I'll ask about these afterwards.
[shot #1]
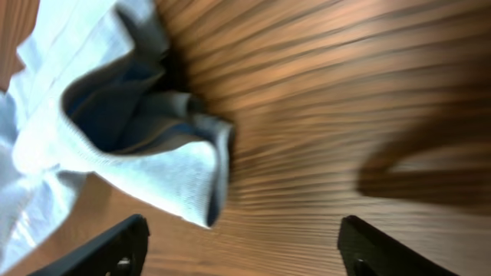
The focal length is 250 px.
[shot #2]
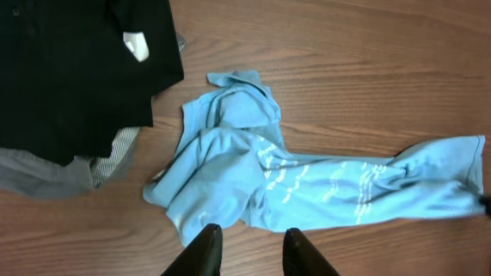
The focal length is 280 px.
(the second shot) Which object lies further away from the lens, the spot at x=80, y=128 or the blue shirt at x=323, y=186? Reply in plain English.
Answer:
It's the blue shirt at x=323, y=186.
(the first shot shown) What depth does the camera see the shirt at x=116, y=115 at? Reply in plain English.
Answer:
It's about 129 mm away.
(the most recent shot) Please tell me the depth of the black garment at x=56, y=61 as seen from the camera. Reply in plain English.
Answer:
264 mm from the camera.
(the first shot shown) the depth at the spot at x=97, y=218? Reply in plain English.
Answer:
The spot at x=97, y=218 sits about 305 mm away.
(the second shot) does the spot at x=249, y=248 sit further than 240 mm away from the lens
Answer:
yes
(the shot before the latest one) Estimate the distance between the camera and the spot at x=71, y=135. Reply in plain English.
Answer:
That's 116 mm.
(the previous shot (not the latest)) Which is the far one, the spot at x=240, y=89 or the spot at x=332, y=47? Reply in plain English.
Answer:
The spot at x=240, y=89 sits farther back.
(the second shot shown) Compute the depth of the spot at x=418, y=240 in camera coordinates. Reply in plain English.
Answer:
It's about 508 mm away.
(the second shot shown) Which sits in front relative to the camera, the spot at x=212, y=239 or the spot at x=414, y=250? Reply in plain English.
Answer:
That would be the spot at x=212, y=239.
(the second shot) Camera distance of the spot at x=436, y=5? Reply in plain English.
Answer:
Depth: 520 mm.
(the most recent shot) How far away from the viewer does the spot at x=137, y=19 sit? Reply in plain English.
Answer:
Approximately 309 mm.
